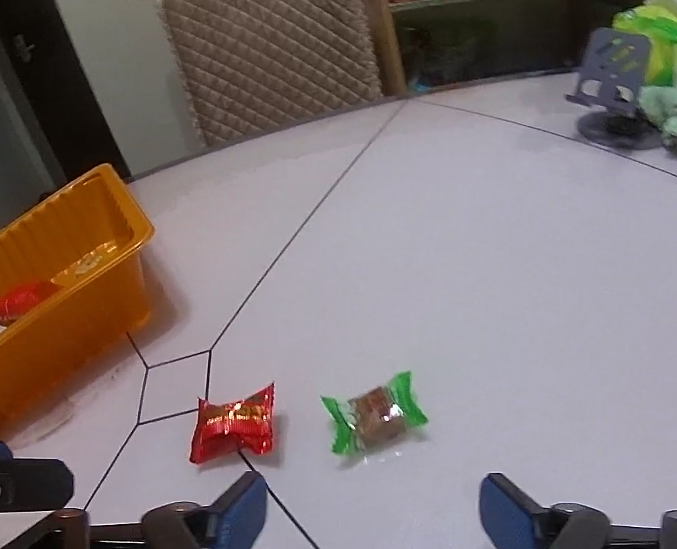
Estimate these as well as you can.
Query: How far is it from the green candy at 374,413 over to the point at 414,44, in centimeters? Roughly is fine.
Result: 123
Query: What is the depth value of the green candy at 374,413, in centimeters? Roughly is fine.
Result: 22
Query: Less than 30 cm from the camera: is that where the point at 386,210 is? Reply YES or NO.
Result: NO
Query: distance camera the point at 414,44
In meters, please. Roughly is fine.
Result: 1.24
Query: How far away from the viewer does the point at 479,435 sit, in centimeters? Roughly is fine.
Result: 22
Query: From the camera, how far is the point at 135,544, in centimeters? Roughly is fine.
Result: 8
